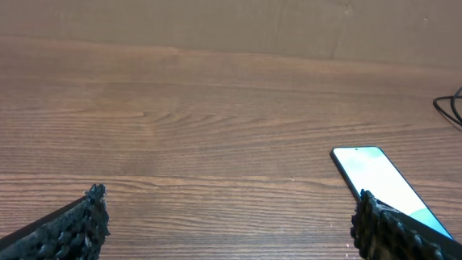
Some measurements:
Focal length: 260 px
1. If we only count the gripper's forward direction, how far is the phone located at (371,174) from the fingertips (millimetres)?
193 millimetres
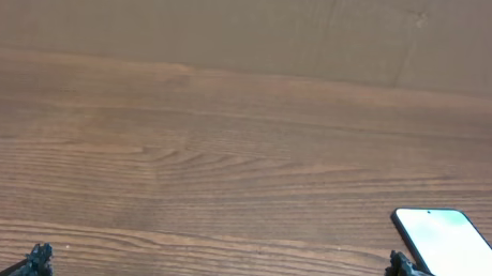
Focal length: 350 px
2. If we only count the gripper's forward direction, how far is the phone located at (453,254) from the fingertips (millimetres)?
167 millimetres
